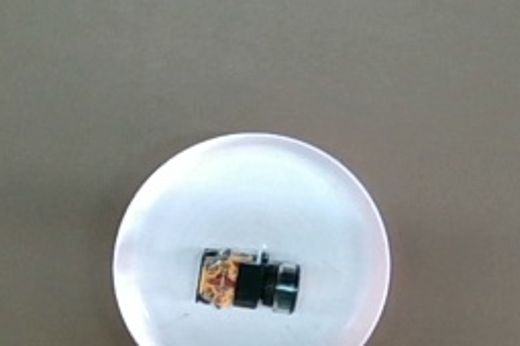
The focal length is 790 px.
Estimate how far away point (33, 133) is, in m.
0.513
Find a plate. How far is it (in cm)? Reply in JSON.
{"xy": [260, 194], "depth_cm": 52.7}
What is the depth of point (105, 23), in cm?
50.3
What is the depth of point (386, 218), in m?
0.546
